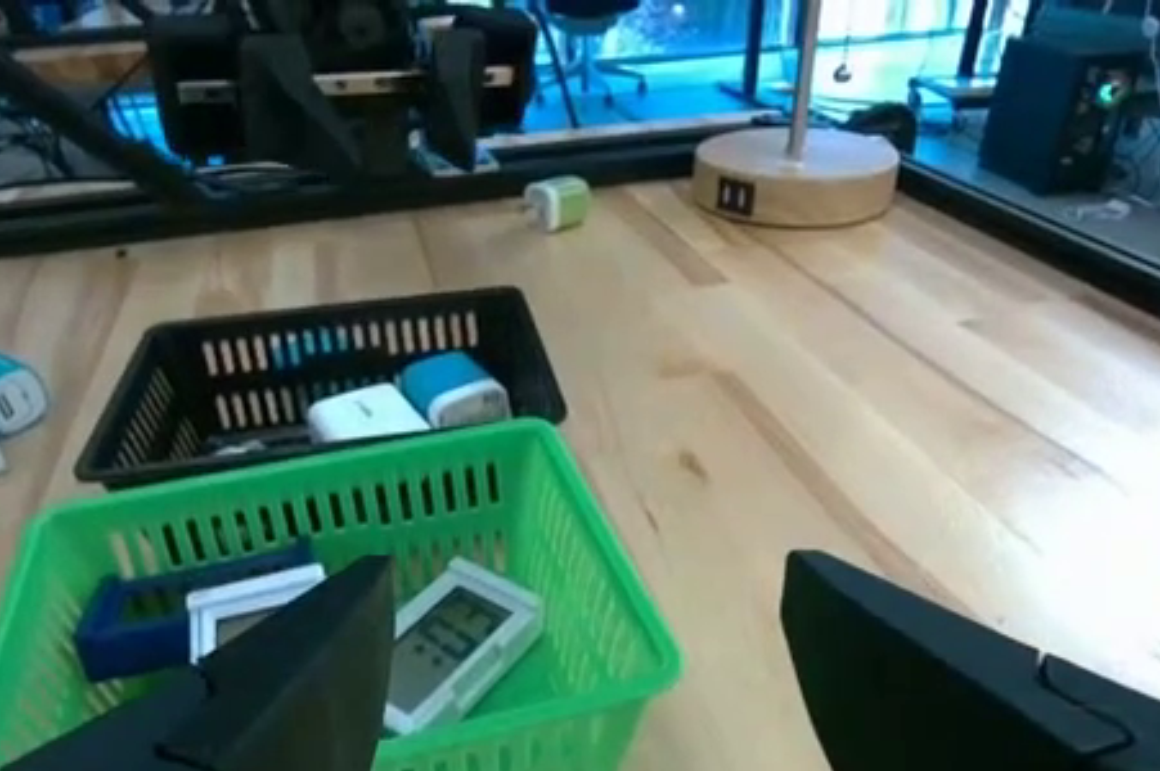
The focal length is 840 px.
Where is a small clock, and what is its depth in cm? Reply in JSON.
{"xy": [469, 625], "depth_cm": 24.9}
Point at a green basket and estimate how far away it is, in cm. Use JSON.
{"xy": [469, 492], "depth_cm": 26.8}
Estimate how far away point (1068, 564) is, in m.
0.28
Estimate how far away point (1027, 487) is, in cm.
31.6
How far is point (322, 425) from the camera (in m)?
0.32
